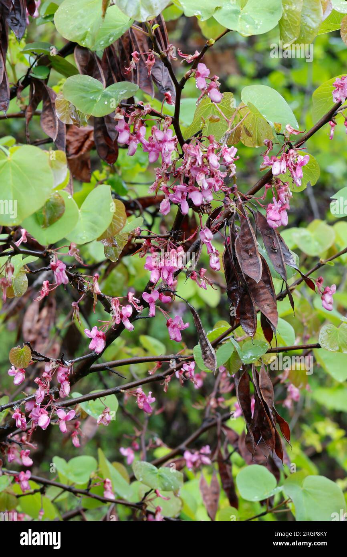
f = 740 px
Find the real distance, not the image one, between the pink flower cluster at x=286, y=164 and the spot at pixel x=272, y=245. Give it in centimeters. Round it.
Approximately 8 centimeters
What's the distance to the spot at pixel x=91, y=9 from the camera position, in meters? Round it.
Approximately 0.66 meters
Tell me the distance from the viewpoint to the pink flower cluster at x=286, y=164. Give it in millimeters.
Approximately 657 millimeters
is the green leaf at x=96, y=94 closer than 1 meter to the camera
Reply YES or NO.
YES
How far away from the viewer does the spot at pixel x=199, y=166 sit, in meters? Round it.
Approximately 0.62 meters
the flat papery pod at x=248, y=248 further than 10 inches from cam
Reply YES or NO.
YES
